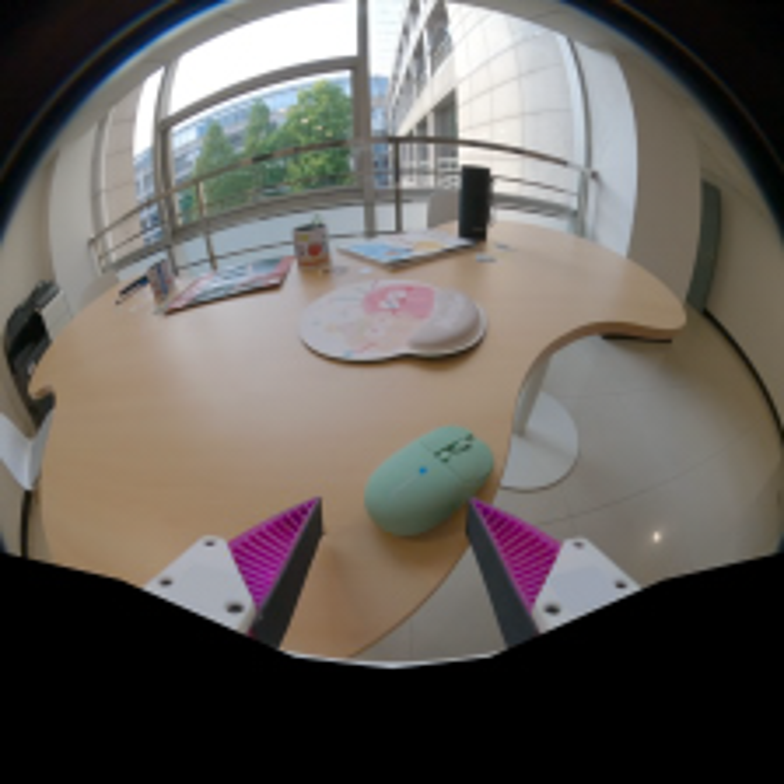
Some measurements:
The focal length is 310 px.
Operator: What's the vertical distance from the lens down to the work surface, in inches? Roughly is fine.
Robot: Approx. 8 inches.
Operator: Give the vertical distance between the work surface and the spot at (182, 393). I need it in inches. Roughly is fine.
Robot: Approx. 0 inches.
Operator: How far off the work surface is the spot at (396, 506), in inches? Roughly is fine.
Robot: Approx. 1 inch.
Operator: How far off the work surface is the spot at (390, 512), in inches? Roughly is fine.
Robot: Approx. 1 inch.
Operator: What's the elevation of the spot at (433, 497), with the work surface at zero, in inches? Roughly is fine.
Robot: Approx. 1 inch.
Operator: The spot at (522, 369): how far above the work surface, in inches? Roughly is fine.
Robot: Approx. 0 inches.
